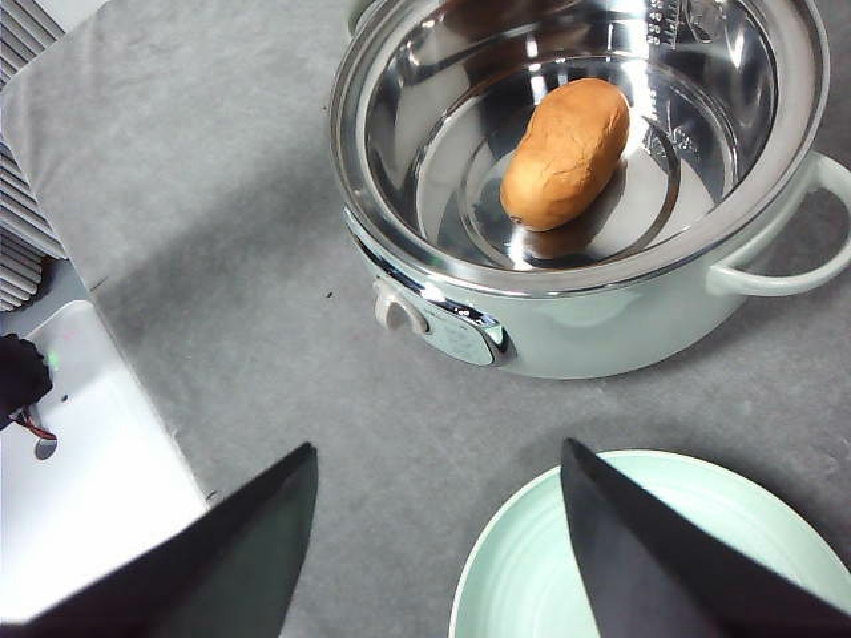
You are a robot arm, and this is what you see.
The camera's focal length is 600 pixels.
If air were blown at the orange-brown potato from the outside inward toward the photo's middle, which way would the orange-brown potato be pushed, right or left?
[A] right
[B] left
B
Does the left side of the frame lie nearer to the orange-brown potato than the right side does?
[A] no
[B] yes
A
